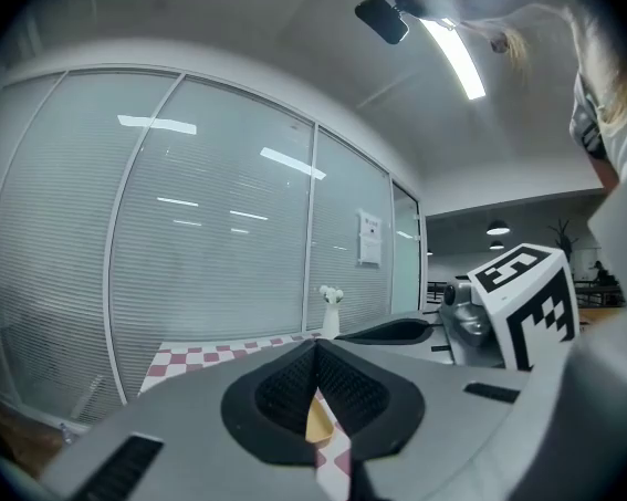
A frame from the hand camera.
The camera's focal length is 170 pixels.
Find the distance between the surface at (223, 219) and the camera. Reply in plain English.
Looking through the camera, the surface at (223, 219) is about 79.9 cm away.

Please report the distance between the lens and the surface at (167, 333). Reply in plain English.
From the look of it, the surface at (167, 333) is 58.9 cm from the camera.

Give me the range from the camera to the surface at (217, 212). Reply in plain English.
The surface at (217, 212) is at a depth of 78.0 cm.

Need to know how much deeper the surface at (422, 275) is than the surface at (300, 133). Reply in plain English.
The surface at (422, 275) is more remote from the camera than the surface at (300, 133) by 105.5 cm.

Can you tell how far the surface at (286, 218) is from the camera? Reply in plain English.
The camera sees the surface at (286, 218) at a depth of 100.5 cm.

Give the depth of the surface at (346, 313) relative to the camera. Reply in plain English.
The distance from the camera to the surface at (346, 313) is 123.6 cm.

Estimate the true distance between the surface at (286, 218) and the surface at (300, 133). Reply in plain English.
The direct distance between the surface at (286, 218) and the surface at (300, 133) works out to 70.1 cm.

